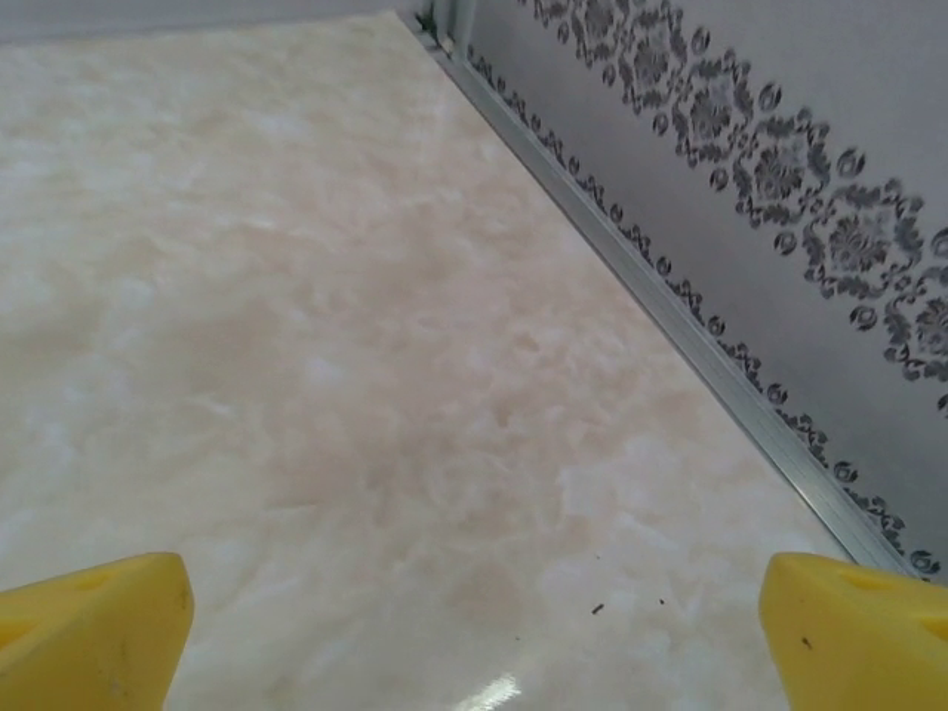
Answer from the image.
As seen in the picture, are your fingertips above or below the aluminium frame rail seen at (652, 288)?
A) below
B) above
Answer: A
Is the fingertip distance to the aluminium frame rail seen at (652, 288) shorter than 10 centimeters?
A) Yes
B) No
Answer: B
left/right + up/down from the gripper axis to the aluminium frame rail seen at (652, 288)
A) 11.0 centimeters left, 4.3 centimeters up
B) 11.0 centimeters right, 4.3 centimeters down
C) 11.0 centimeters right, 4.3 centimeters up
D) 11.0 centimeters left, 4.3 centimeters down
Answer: B
